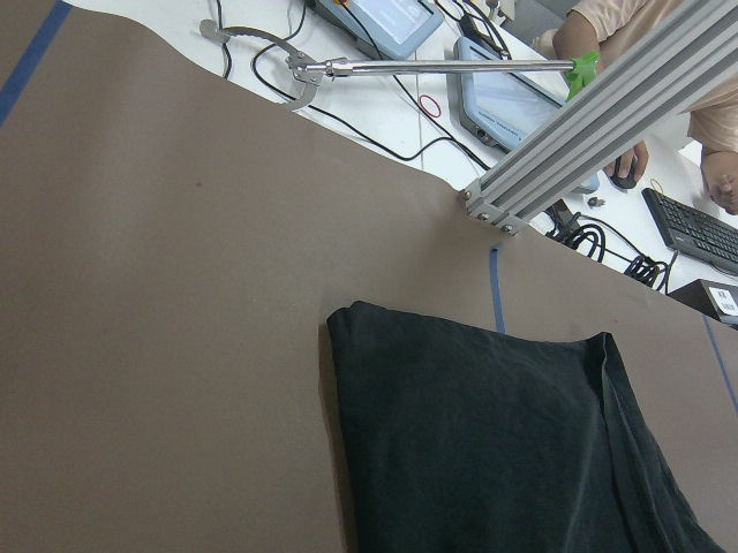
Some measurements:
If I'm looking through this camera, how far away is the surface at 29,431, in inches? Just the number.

9.8

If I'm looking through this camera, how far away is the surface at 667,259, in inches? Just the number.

40.0

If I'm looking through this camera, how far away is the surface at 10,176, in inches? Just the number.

11.8

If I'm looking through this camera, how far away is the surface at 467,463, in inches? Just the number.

14.8

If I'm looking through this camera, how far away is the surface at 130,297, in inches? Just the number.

12.1

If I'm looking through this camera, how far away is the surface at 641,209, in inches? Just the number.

42.1

